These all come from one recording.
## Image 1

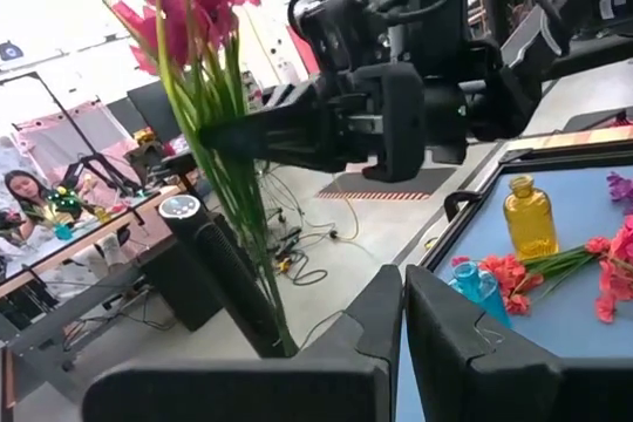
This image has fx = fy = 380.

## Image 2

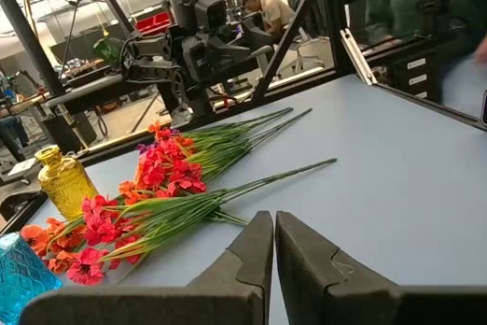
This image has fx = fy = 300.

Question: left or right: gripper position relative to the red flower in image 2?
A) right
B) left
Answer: A)

